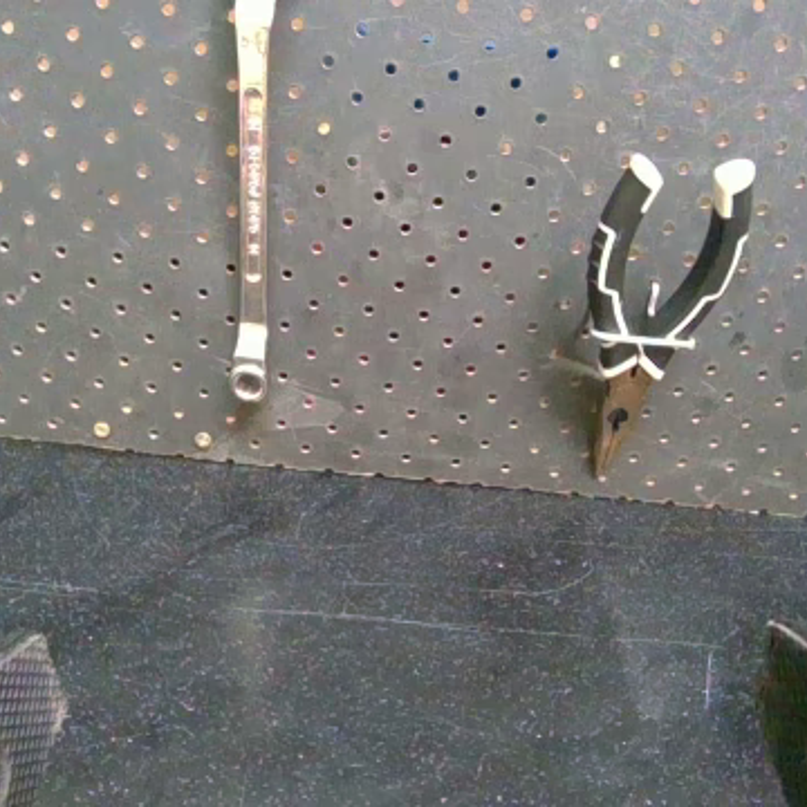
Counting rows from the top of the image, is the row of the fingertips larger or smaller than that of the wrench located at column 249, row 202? The row number is larger for the fingertips.
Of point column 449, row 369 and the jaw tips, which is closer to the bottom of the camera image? The jaw tips are closer to the bottom edge than point column 449, row 369.
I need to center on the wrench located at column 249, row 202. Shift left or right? left
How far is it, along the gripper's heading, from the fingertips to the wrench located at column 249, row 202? That'd be 24.2 centimeters.
